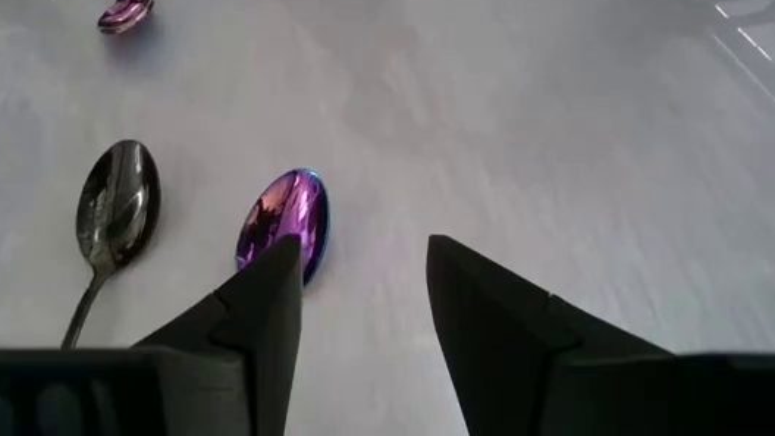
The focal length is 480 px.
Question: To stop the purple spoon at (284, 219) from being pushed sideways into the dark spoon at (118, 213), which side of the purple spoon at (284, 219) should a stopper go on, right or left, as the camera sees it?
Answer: left

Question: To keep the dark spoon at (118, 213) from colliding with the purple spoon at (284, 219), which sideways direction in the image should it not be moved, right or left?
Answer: right

